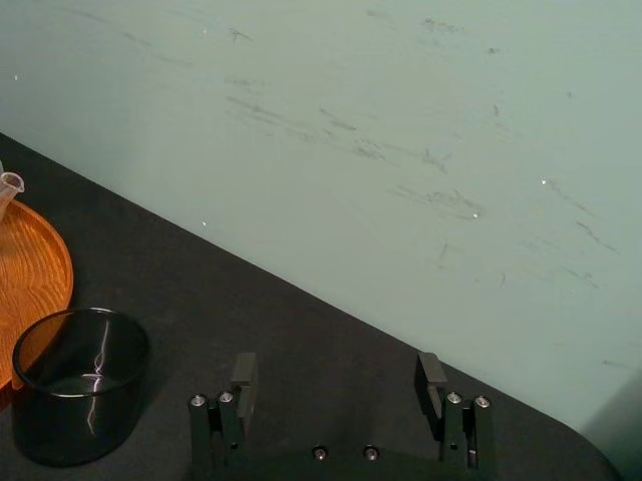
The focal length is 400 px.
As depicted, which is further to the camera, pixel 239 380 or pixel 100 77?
pixel 100 77

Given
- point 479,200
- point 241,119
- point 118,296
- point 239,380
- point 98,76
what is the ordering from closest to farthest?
1. point 239,380
2. point 118,296
3. point 479,200
4. point 241,119
5. point 98,76

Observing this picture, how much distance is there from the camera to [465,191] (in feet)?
1.20

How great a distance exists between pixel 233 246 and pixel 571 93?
0.36 metres

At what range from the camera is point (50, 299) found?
11.83 inches

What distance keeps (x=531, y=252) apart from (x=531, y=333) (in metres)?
0.09

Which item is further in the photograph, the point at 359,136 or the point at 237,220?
the point at 237,220

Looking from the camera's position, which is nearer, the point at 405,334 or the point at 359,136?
the point at 359,136

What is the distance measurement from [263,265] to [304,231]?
2.69 inches

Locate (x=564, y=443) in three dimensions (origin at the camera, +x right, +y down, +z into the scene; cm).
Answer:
(23.1, 18.9, 37.5)

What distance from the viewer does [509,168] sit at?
34.6 centimetres

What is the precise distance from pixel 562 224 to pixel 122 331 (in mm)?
360

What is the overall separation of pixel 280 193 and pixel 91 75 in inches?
10.19

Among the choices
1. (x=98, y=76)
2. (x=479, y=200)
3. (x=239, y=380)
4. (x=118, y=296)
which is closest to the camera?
(x=239, y=380)

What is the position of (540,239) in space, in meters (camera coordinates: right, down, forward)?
(0.198, -0.006, 0.358)

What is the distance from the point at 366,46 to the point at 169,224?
0.952ft

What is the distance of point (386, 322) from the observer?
43.6 centimetres

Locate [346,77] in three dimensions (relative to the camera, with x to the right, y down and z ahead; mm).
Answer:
(22, -157, 365)

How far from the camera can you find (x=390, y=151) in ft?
1.23

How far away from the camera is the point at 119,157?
47.1cm

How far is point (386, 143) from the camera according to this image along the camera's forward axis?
14.71 inches

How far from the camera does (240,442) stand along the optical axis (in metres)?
0.14

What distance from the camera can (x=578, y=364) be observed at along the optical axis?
384 mm
